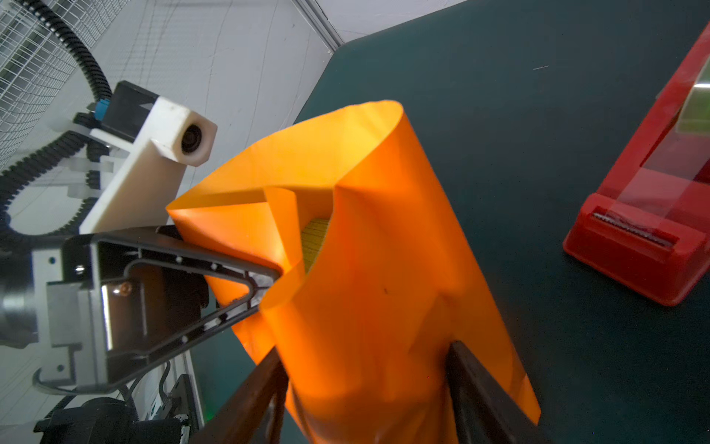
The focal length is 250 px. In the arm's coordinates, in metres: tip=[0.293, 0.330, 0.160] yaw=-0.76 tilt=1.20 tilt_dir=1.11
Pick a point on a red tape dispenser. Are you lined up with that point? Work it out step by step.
Red tape dispenser: pixel (639, 233)
Going straight down, the gripper lands at: (475, 381)
Gap right in the picture ≈ 0.112 m
Gap up in the picture ≈ 0.050 m
Picture right, in the arm's axes = (cos(yaw), sin(yaw)) = (cos(-0.76), sin(-0.76)) = (0.725, -0.689)
Picture up, in the arm's axes = (-sin(yaw), cos(yaw)) = (0.689, 0.725)
Move = gap right × picture right + gap up × picture up = 0.112 × (0.725, -0.689) + 0.050 × (0.689, 0.725) = (0.116, -0.041) m
Goal = tip + move = (0.293, 0.330) + (0.116, -0.041) = (0.409, 0.289) m
Length of the move = √(0.116² + (-0.041)²) = 0.123 m
Lined up (within 0.02 m)? 0.123 ≥ 0.02, so no
